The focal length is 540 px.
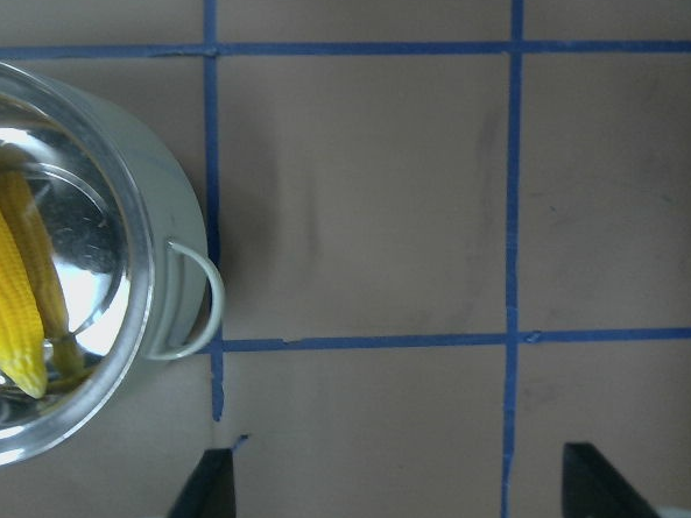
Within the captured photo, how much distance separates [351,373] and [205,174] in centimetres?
19.9

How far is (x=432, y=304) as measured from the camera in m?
0.44

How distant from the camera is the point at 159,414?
444mm

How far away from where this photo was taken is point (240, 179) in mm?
430

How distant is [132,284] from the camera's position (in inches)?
12.00

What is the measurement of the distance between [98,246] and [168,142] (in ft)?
0.31

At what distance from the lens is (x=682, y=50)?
1.407 ft

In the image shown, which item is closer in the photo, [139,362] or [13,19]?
[139,362]

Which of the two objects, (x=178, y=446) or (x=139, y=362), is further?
(x=178, y=446)

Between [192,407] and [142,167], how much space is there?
21.6 cm

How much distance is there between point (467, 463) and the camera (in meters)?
0.46

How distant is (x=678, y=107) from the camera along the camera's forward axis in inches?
17.03

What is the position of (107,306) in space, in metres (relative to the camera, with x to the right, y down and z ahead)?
(-0.176, 0.035, 0.402)

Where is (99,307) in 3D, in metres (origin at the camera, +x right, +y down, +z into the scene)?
(-0.182, 0.036, 0.402)

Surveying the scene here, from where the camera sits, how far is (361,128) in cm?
42.8

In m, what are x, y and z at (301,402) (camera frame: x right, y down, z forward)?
(-0.037, 0.118, 0.447)

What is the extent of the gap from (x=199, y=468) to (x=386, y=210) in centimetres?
32.2

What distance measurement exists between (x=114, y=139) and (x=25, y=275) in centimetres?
13.2

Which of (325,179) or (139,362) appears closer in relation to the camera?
(139,362)

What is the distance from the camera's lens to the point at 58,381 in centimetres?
37.8
